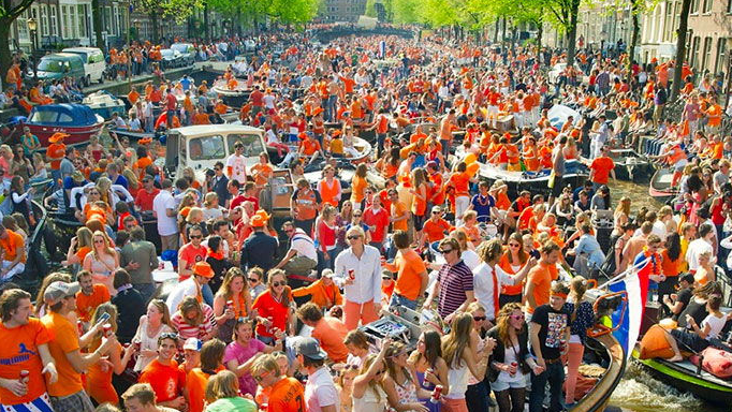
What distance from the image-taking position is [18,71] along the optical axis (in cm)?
2877

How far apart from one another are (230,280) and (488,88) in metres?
23.1

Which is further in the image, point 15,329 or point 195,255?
point 195,255

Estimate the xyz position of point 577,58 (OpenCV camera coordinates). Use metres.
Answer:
(11.82, -8.21, 44.25)

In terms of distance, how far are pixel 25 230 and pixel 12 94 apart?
1800 cm

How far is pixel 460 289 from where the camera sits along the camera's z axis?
849 cm

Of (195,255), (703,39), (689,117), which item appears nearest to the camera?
(195,255)

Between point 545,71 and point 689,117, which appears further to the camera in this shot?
point 545,71

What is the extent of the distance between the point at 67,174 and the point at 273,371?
35.4 feet

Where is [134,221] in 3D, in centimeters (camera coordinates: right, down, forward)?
(-285, 19, 951)

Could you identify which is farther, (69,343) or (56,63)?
(56,63)

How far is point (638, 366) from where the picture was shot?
34.7 ft

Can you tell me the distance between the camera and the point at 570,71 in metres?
37.3

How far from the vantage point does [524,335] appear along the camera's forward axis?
772 cm

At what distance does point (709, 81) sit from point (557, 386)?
24.6 m

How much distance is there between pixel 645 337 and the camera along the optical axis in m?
10.1

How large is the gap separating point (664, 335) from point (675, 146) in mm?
11753

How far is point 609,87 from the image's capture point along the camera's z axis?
3319cm

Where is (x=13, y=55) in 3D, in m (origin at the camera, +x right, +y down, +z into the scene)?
(-17.21, -7.34, 37.91)

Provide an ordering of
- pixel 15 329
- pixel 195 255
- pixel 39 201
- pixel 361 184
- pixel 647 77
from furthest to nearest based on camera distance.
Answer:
pixel 647 77 > pixel 39 201 > pixel 361 184 > pixel 195 255 > pixel 15 329

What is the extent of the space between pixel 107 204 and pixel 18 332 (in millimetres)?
6746

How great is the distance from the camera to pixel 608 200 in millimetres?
14327

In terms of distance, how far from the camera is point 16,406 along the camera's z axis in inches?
222
